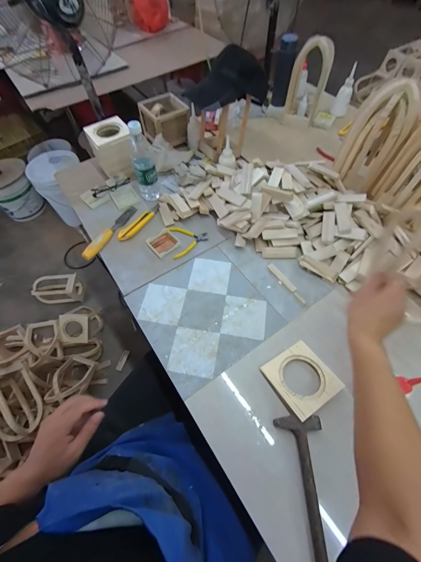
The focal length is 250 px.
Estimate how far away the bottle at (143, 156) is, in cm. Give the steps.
Edge pixels: (132, 120), (154, 201)
Real span across the view ~ 25.3 cm
Span in the image = sqrt((154 - 132)**2 + (201 - 120)**2) = 84 px
Distance = focal length * real span / span in the image = 250 * 25.3 / 84 = 75.3 cm
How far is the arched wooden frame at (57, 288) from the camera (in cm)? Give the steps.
Edge pixels: (30, 293), (84, 288)
Real span across the view ~ 30.8 cm
Span in the image = sqrt((84 - 30)**2 + (293 - 288)**2) = 54 px
Distance = focal length * real span / span in the image = 250 * 30.8 / 54 = 142.6 cm
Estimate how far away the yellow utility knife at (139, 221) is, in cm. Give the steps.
Edge pixels: (118, 240), (159, 208)
Real span across the view ~ 15.8 cm
Span in the image = sqrt((159 - 118)**2 + (240 - 208)**2) = 52 px
Distance = focal length * real span / span in the image = 250 * 15.8 / 52 = 76.0 cm
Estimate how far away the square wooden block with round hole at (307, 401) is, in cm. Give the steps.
Edge pixels: (278, 354), (324, 405)
Real span across the view ~ 14.5 cm
Span in the image = sqrt((324 - 278)**2 + (405 - 354)**2) = 69 px
Distance = focal length * real span / span in the image = 250 * 14.5 / 69 = 52.5 cm
